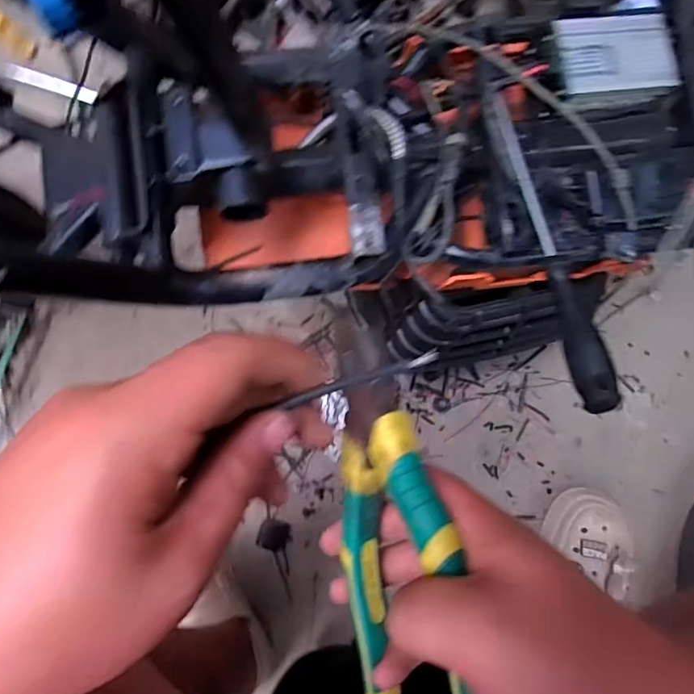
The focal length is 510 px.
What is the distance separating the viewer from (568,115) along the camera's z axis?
424mm

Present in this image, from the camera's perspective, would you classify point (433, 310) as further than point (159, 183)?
Yes

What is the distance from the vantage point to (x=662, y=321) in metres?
0.736

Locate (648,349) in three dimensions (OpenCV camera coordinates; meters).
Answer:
(0.436, 0.004, 0.732)

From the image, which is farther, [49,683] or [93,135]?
[93,135]

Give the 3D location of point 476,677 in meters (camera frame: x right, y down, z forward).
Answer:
(0.044, 0.113, 0.168)

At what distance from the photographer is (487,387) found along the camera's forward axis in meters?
0.719

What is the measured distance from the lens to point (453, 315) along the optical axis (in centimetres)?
49.9

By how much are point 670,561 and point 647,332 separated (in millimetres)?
333

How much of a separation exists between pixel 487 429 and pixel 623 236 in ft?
1.210

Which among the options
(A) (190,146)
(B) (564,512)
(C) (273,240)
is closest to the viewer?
(A) (190,146)

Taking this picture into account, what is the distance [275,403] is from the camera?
18.4 cm

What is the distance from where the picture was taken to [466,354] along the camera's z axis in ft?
1.920

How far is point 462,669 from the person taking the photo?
0.170 metres

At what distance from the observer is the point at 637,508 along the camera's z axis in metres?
0.720

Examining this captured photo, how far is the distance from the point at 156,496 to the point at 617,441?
74.5cm

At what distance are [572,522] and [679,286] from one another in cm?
37.3

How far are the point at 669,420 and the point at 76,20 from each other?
82.0cm

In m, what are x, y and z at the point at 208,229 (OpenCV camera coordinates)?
(-0.131, -0.111, 0.491)

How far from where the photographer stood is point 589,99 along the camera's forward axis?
450mm

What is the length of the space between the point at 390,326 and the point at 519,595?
43.6 centimetres

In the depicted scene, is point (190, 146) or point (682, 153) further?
point (682, 153)

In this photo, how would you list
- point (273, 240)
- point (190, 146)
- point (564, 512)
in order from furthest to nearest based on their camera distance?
point (564, 512) → point (273, 240) → point (190, 146)
